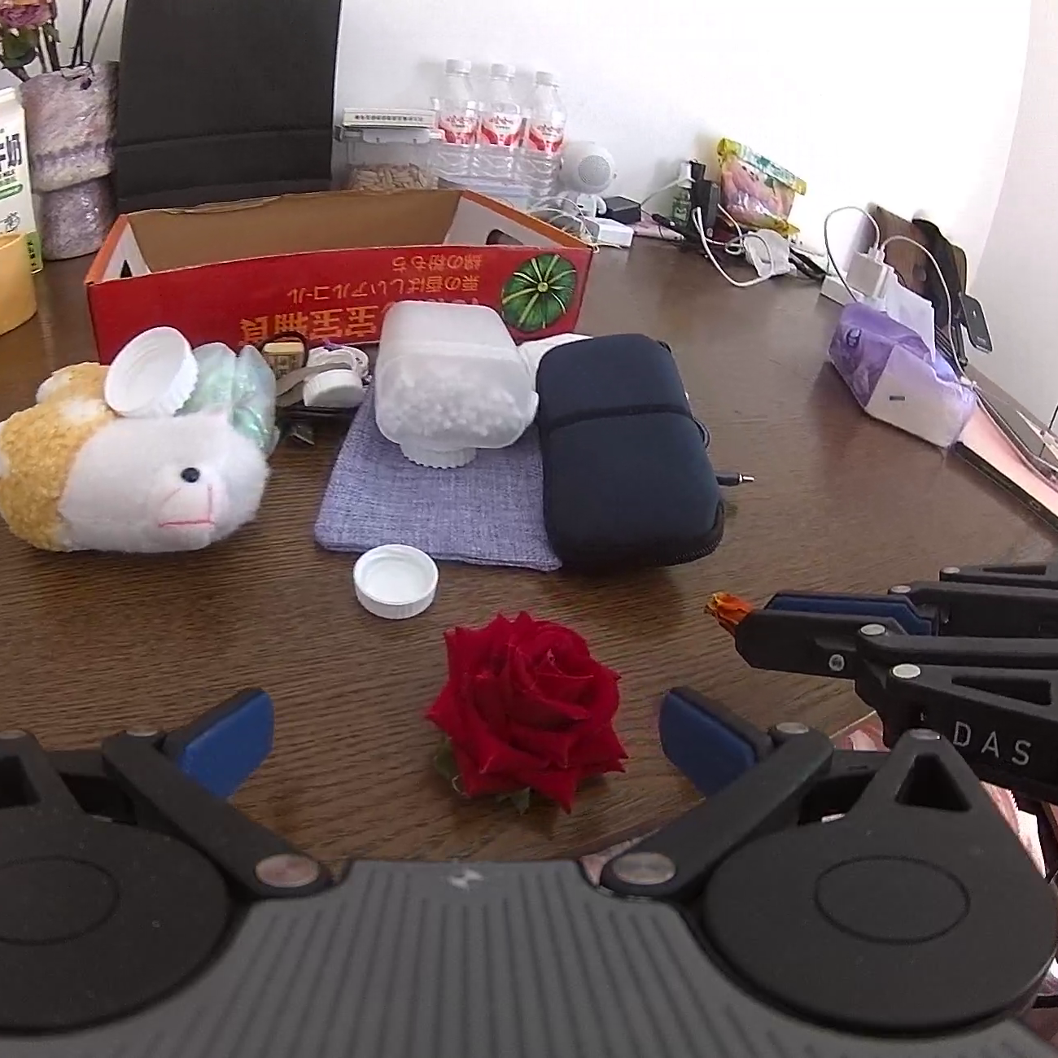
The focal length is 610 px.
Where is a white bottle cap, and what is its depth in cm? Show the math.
Location: (396, 580)
Endpoints: (352, 582), (438, 582)
Size in the image = 438 − 352 = 86 px
Actual size ≈ 3.0 cm
Distance from the camera = focal length × actual size ÷ size in the image = 610 × 3.0 ÷ 86 = 21.3 cm
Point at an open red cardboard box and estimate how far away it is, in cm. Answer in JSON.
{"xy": [342, 286], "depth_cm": 32.8}
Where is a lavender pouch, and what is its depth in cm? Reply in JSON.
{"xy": [427, 497], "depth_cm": 26.0}
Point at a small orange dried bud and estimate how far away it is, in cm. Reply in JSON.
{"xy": [726, 607], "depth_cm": 18.8}
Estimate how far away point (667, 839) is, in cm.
6.5
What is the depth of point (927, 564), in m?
0.275
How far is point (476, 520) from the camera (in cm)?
25.0
